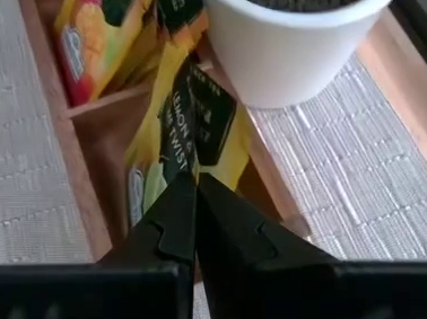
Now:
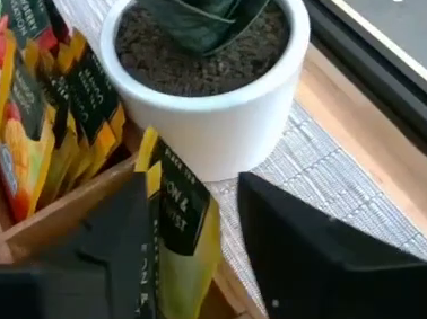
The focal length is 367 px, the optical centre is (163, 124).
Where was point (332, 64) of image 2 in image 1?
[396, 20]
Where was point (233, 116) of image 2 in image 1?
[312, 39]
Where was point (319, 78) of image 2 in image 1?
[381, 33]
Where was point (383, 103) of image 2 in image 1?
out of view
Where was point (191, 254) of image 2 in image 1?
moved
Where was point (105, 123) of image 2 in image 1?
[185, 25]
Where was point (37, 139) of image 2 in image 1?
[119, 25]
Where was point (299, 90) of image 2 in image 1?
[358, 39]
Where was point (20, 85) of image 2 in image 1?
out of view
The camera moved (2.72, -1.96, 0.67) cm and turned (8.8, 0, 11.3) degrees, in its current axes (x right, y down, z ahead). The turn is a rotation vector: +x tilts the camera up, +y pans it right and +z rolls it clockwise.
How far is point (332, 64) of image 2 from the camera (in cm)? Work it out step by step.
Same point in image 1: (396, 20)
Lens distortion: small
With the camera's turn undone = (396, 20) rotated by (-8.8, 0, -11.3) degrees = (368, 37)
Disparity in x = 368 − 332 = 36 px
Pixels from centre = 368 − 163 = 205 px
Depth = (focal length × move right − pixels from centre × move ahead) / disparity = (367 × 2.72 − 205 × 0.67) / 36 = (998.24 − 137.35) / 36 = 860.89 / 36 = 23.9 cm
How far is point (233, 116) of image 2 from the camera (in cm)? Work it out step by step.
Same point in image 1: (312, 39)
Lens distortion: small
With the camera's turn undone = (312, 39) rotated by (-8.8, 0, -11.3) degrees = (294, 70)
Disparity in x = 294 − 233 = 61 px
Pixels from centre = 294 − 163 = 131 px
Depth = (focal length × move right − pixels from centre × move ahead) / disparity = (367 × 2.72 − 131 × 0.67) / 61 = (998.24 − 87.77) / 61 = 910.47 / 61 = 14.9 cm
